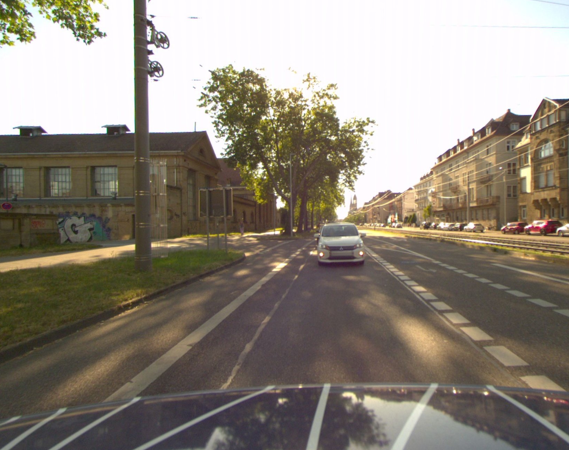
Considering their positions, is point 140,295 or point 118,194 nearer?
point 140,295

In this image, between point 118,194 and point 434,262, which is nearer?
point 434,262

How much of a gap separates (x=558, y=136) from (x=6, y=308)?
44906 millimetres

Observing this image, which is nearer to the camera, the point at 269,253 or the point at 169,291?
the point at 169,291

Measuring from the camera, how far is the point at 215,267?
1092 centimetres

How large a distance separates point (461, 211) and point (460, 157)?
1114 centimetres

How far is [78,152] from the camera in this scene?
107 feet

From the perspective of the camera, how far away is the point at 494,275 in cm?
823

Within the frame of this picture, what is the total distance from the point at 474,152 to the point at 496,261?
179 ft

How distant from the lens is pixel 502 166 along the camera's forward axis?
152ft

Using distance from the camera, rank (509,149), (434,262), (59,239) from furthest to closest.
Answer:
(509,149), (59,239), (434,262)

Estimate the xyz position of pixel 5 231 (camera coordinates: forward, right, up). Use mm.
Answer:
(15724, -11947, -298)

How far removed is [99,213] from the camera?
28.0 metres

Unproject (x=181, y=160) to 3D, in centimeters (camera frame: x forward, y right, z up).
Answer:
(3130, -929, 597)

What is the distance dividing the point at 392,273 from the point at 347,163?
115ft

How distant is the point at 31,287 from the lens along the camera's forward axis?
8.41m

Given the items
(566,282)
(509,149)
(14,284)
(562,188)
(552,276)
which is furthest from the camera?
(509,149)

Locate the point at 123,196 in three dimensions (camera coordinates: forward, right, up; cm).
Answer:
(3219, -1467, 260)

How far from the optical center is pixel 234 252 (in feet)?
53.3

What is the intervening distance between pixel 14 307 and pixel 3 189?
3602cm

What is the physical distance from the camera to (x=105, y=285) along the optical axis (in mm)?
8367

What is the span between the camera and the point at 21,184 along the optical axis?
41.6 m

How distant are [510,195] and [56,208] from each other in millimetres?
57920
